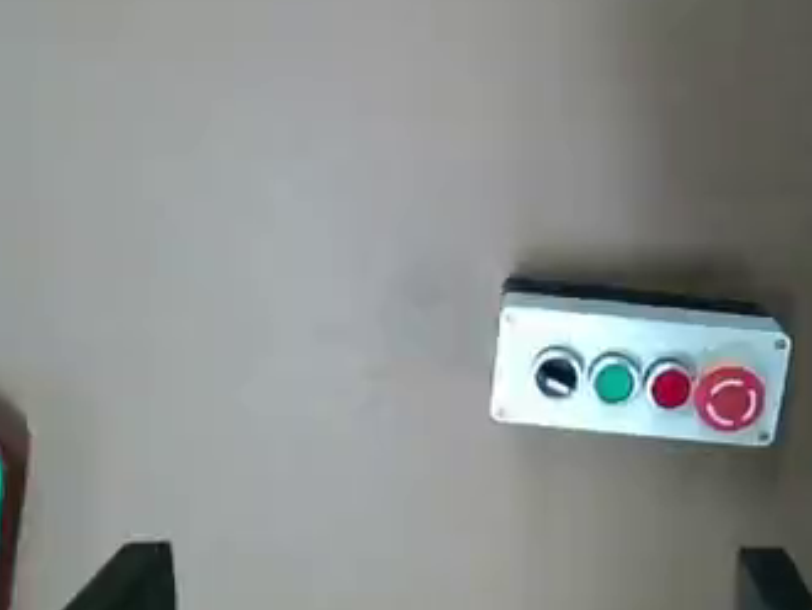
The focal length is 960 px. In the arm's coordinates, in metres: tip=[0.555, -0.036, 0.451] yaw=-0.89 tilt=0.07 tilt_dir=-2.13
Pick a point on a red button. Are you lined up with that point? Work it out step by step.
Red button: at (732, 397)
Spot straight below the gripper: (495, 193)
Gap right in the picture ~ 0.134 m
Gap up in the picture ~ -0.107 m
Picture right, in the arm's axes = (cos(yaw), sin(yaw)) = (cos(-0.89), sin(-0.89)) = (0.629, -0.777)
Picture up, in the arm's axes = (-sin(yaw), cos(yaw)) = (0.777, 0.629)
Move = gap right * picture right + gap up * picture up = 0.134 * (0.629, -0.777) + (-0.107) * (0.777, 0.629) = (0.001, -0.171) m
Target = tip + move = (0.555, -0.036) + (0.001, -0.171) = (0.556, -0.207) m
Distance to move = sqrt(0.001**2 + (-0.171)**2) = 0.171 m
Lined up (within 0.02 m)? 0.171 >= 0.02, so no
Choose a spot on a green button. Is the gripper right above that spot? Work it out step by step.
Green button: at (616, 380)
Spot straight below the gripper: (495, 193)
Gap right in the picture ~ 0.069 m
Gap up in the picture ~ -0.098 m
Picture right, in the arm's axes = (cos(yaw), sin(yaw)) = (cos(-0.89), sin(-0.89)) = (0.629, -0.777)
Picture up, in the arm's axes = (-sin(yaw), cos(yaw)) = (0.777, 0.629)
Move = gap right * picture right + gap up * picture up = 0.069 * (0.629, -0.777) + (-0.098) * (0.777, 0.629) = (-0.033, -0.115) m
Target = tip + move = (0.555, -0.036) + (-0.033, -0.115) = (0.522, -0.151) m
Distance to move = sqrt((-0.033)**2 + (-0.115)**2) = 0.120 m
Lined up (within 0.02 m)? 0.120 >= 0.02, so no
